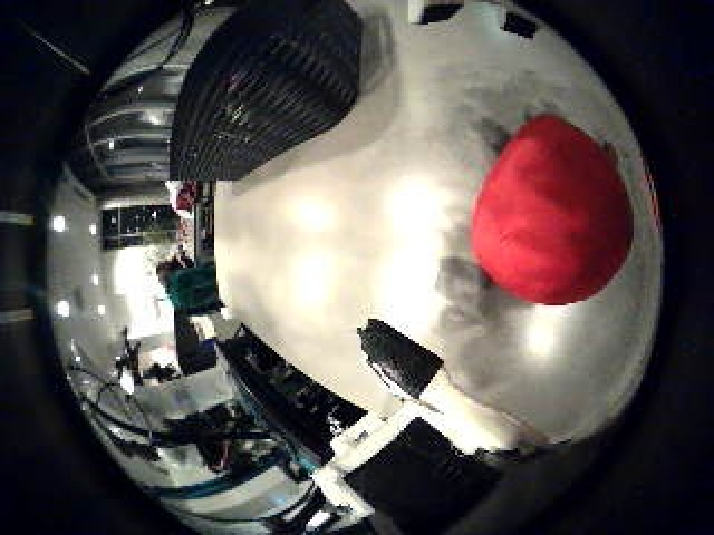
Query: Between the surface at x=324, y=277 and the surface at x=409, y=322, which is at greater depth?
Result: The surface at x=324, y=277 is farther.
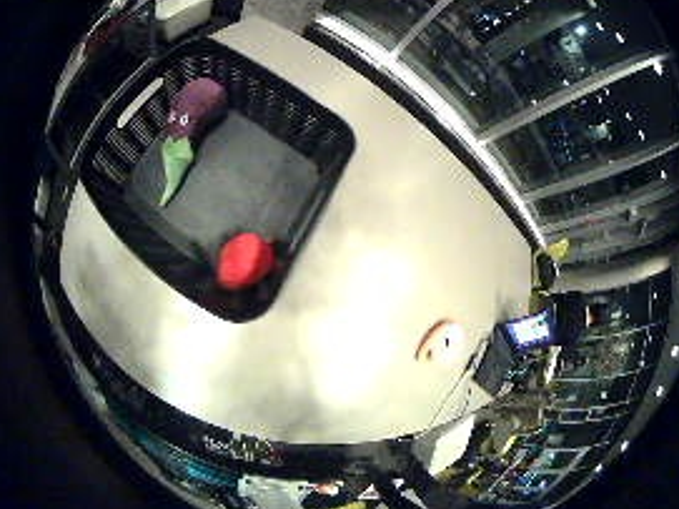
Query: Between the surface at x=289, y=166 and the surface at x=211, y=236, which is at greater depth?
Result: The surface at x=289, y=166 is farther.
